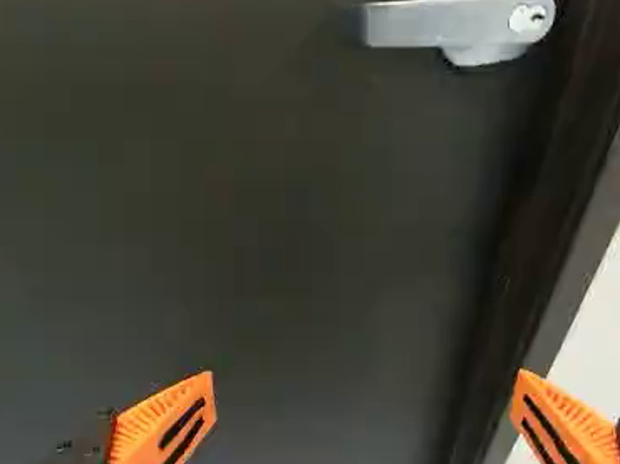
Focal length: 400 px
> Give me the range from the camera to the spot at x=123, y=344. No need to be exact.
approximately 48cm
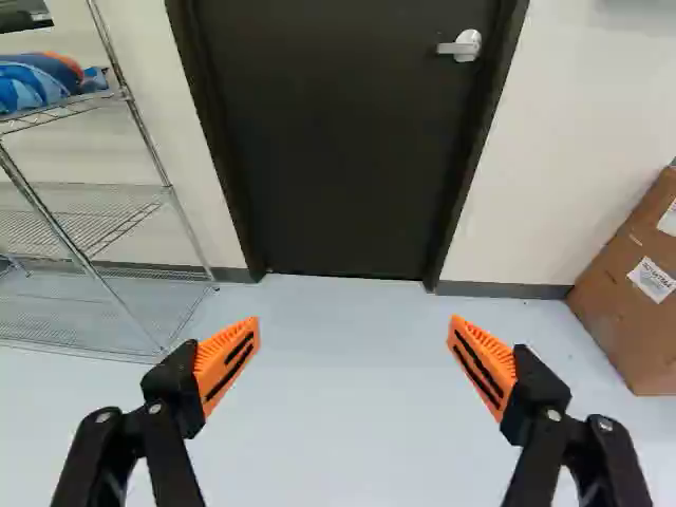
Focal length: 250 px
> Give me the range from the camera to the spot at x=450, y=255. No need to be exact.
approximately 117cm
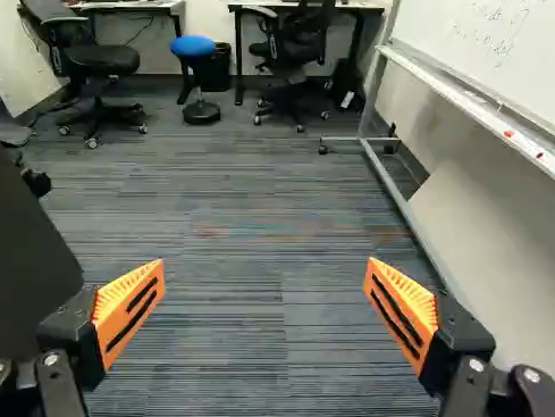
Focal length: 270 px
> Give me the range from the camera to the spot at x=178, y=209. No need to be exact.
approximately 144cm
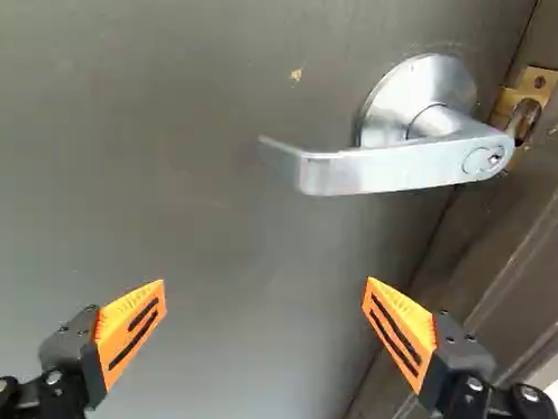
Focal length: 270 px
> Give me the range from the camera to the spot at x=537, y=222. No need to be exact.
approximately 19cm
